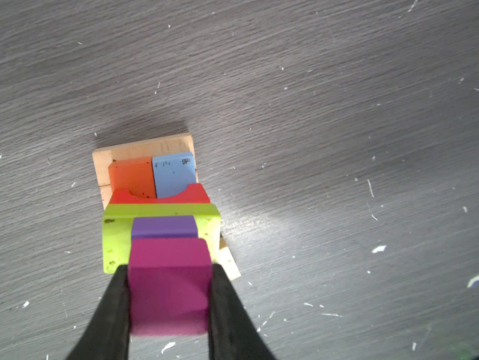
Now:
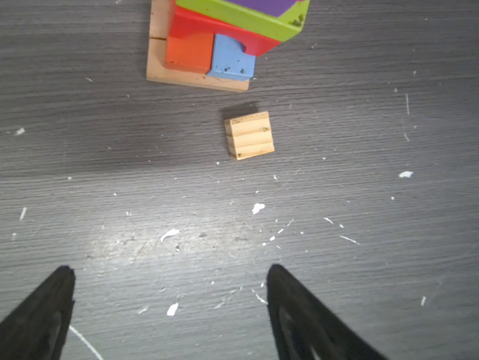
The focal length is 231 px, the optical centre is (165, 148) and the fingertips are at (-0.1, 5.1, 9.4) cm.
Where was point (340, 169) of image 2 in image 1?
[312, 261]
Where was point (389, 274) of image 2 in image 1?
[376, 333]
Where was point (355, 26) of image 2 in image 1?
[303, 135]
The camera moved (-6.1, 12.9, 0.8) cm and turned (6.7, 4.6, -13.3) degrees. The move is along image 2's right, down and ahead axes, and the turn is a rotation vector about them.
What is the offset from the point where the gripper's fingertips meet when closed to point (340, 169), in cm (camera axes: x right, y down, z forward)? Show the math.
Same point in image 1: (312, 261)
Lens distortion: small
With the camera's turn undone = (312, 261) rotated by (-6.7, -4.6, 13.3) degrees = (264, 321)
Shift in y = 321 - 169 = 152 px
Pixels from centre = 321 - 148 = 173 px
Depth = (focal length * move down - pixels from centre * move ahead) / shift = (231 * 12.9 - 173 * 0.8) / 152 = (2979.9 - 138.4) / 152 = 2841.5 / 152 = 18.7 cm
Right of the camera = (x - centre x) * depth / focal length = (340 - 165) * 18.7 / 231 = 14.2 cm
Down from the camera = (y - centre y) * depth / focal length = (169 - 148) * 18.7 / 231 = 1.7 cm
Offset = (right, down, depth) - fingertips = (14.2, 1.7, 18.7) - (-0.1, 5.1, 9.4) = (14.3, -3.4, 9.3) cm
Would the fingertips close on that exact spot? no
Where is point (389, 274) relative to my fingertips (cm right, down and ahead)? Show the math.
Same point in image 1: (376, 333)
Lens distortion: small
With the camera's turn undone = (376, 333) rotated by (-6.7, -4.6, 13.3) degrees = (314, 414)
Shift in y = 414 - 274 = 140 px
Pixels from centre = 414 - 148 = 266 px
Depth = (focal length * move down - pixels from centre * move ahead) / shift = (231 * 12.9 - 266 * 0.8) / 140 = (2979.9 - 212.8) / 140 = 2767.1 / 140 = 19.8 cm
Right of the camera ≈ 19.2 cm
Down from the camera ≈ 10.2 cm
Offset = (right, down, depth) - fingertips = (19.2, 10.2, 19.8) - (-0.1, 5.1, 9.4) = (19.3, 5.1, 10.4) cm
Would the fingertips close on that exact spot? no
